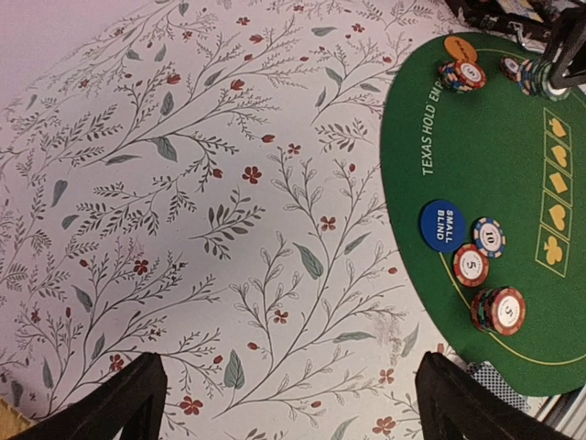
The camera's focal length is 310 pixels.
In the end effector's own frame, reaching the orange disc located at (x=459, y=48) takes a move of 21.8 centimeters to the right, 14.4 centimeters up and 32.6 centimeters forward.
Moving straight along its axis, the tool tip reaches the level of the blue disc located at (x=442, y=224) after 17.0 centimeters.
The left-right offset of the blue disc located at (x=442, y=224) with respect to the end effector is 13.7 centimeters to the right.
